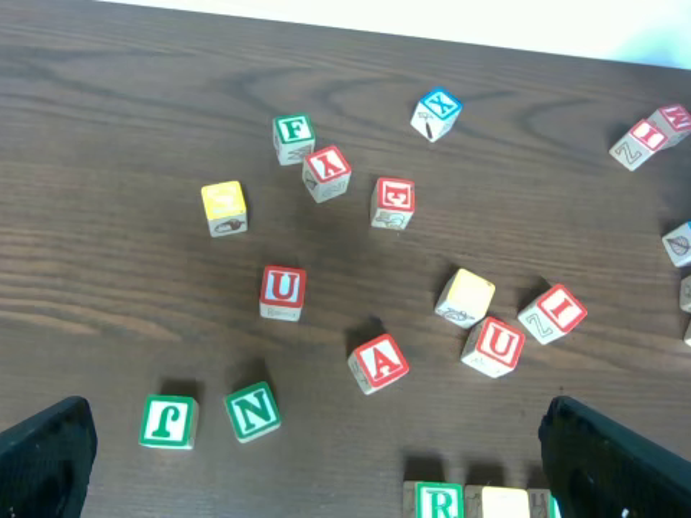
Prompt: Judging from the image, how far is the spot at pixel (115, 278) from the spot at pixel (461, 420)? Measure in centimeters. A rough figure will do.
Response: 28

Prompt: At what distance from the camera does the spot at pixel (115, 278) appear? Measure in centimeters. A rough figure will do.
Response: 35

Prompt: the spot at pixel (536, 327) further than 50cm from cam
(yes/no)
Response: No

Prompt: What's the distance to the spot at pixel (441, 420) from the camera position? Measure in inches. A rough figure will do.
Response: 13

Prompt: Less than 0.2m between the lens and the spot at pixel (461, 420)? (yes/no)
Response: No

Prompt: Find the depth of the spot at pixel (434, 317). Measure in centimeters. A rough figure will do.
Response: 37

